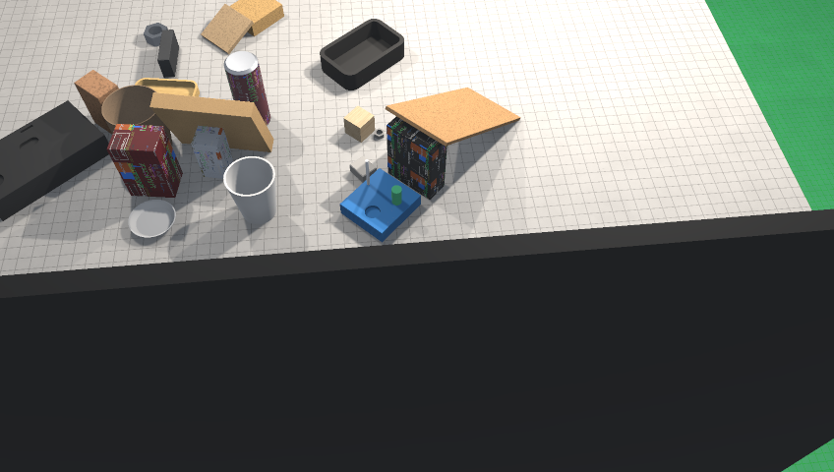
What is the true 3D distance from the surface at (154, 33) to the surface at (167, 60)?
128mm.
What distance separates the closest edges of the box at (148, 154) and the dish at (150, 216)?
13mm.
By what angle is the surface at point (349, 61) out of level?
0°.
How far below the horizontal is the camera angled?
56°.
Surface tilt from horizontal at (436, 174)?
90°.
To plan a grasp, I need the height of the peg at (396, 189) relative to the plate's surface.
30mm.
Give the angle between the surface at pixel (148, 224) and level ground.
0°.
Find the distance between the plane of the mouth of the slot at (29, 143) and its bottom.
5mm.
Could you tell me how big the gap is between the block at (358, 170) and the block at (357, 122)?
43mm.
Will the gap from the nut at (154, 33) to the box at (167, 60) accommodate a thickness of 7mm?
Yes.
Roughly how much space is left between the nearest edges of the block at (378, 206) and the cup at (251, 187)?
97mm.
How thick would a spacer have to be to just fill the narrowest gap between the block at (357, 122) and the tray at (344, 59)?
72mm.
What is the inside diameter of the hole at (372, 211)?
24mm.
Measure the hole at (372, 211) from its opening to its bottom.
5mm.
